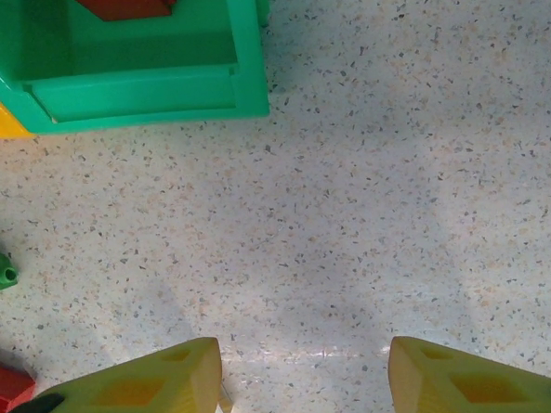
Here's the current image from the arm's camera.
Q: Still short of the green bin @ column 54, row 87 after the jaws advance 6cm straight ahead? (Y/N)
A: Y
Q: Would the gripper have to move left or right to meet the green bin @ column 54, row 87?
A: left
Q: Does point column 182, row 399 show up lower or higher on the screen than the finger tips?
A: lower
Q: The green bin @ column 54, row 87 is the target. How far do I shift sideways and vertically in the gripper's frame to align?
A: 11.2cm to the left, then 5.4cm up
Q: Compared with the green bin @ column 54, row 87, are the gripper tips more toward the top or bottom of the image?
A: bottom
